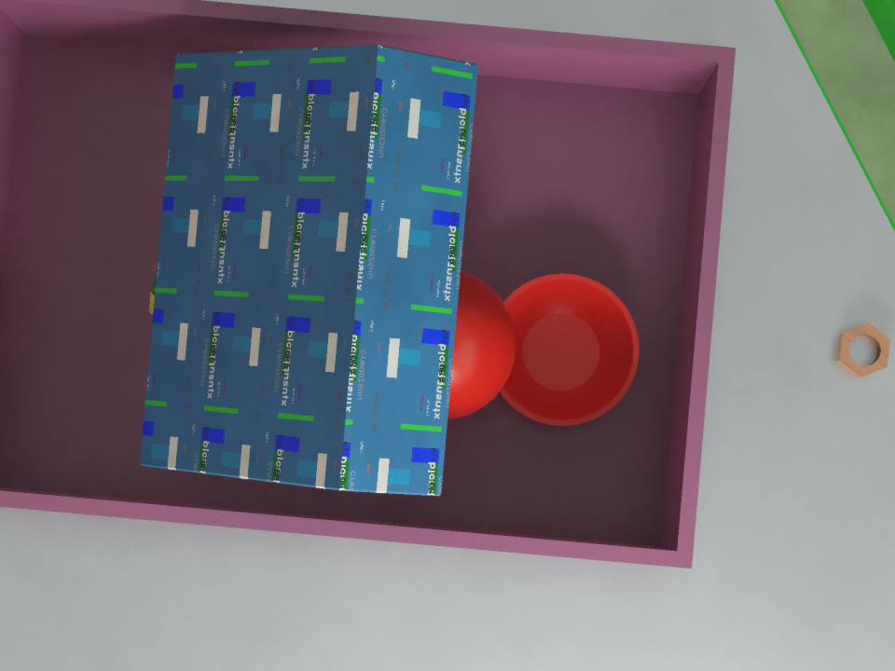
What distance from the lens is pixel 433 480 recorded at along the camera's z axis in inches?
53.69

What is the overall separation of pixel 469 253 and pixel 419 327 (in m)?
0.20

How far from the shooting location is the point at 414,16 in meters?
1.56

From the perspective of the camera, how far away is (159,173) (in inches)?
61.22

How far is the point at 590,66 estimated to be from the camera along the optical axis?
4.899 ft

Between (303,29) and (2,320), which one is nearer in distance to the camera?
(303,29)

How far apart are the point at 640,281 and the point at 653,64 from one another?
0.14 meters

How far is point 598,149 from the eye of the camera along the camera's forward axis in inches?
61.25

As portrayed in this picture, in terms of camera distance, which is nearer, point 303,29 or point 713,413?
point 303,29

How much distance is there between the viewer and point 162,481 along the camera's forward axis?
1546 millimetres

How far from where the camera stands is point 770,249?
155.6 centimetres

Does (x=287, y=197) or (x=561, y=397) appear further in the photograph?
(x=561, y=397)

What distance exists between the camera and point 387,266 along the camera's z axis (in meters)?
1.34

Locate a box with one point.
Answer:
[310, 267]

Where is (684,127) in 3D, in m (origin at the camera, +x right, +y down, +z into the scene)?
(0.128, -0.112, 1.556)

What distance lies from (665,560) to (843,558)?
0.522 ft

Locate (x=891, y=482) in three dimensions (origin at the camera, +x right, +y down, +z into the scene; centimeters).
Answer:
(23.8, 7.9, 154.9)

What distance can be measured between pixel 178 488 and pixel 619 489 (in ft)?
0.77
